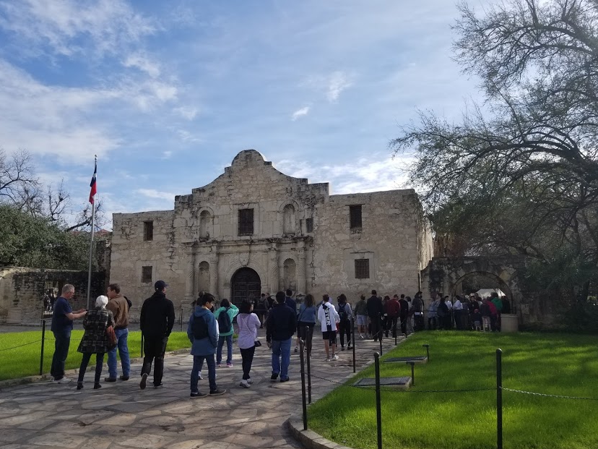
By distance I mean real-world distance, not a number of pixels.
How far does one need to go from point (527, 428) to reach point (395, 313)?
11900 mm

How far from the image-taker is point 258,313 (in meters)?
19.8

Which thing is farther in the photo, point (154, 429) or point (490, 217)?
point (490, 217)

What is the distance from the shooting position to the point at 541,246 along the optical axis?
77.7ft

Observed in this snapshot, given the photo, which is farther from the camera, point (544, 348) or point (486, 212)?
point (486, 212)

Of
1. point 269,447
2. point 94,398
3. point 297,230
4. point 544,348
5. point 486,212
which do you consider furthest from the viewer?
point 297,230

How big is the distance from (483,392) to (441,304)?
11.5 meters

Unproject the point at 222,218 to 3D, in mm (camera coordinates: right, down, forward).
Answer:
(-3805, -283, 24693)

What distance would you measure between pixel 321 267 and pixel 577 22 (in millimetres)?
13383

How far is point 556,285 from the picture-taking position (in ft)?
56.9

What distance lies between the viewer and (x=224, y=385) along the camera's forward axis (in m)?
8.87

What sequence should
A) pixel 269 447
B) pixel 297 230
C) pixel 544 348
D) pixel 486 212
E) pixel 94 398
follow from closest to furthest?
1. pixel 269 447
2. pixel 94 398
3. pixel 544 348
4. pixel 486 212
5. pixel 297 230

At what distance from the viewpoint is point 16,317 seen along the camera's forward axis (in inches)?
985

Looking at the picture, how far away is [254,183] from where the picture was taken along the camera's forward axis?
24297 millimetres

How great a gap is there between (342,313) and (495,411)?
27.0ft

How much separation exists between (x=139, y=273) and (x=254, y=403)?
1983cm

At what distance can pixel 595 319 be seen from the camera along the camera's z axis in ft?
54.3

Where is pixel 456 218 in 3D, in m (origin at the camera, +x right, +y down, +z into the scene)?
(5.16, -0.19, 16.42)

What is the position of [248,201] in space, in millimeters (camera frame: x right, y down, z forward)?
(-2440, -1120, 24274)

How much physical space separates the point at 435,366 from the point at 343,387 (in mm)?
2569

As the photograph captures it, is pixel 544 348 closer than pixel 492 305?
Yes

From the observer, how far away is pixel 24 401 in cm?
740

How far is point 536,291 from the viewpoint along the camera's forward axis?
18736 millimetres
